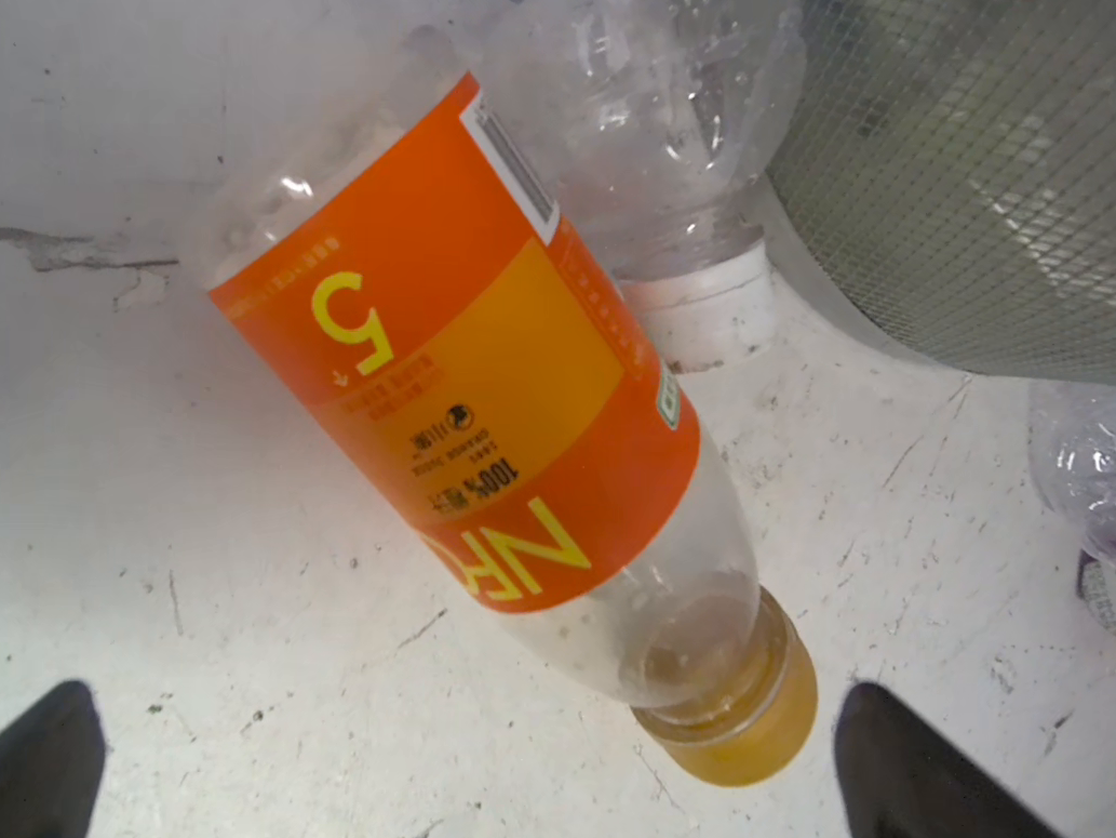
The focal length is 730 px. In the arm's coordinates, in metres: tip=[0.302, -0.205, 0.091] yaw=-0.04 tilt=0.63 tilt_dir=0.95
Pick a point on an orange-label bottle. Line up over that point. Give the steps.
Orange-label bottle: pixel (468, 404)
Going straight down, the gripper lands at: (342, 569)
Error right in the image ≈ 0.006 m
Error up in the image ≈ 0.038 m
Image right, in the arm's axes = (cos(yaw), sin(yaw)) = (cos(-0.04), sin(-0.04)) = (0.999, -0.040)
Image up, in the arm's axes = (-sin(yaw), cos(yaw)) = (0.040, 0.999)
Move = error right · image right + error up · image up = 0.006 · (0.999, -0.040) + 0.038 · (0.040, 0.999) = (0.008, 0.038) m
New position = tip + move = (0.302, -0.205) + (0.008, 0.038) = (0.310, -0.167) m
Distance to move = √(0.008² + 0.038²) = 0.039 m
Lined up before the move (within 0.02 m)? 0.039 ≥ 0.02, so no
